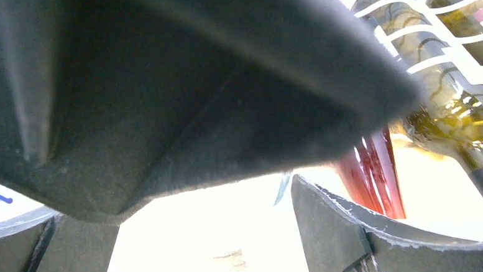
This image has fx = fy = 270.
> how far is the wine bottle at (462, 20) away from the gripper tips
The gap is 12.1 in.
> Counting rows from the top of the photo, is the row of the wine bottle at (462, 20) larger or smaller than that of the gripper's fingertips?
The row number is smaller for the wine bottle at (462, 20).
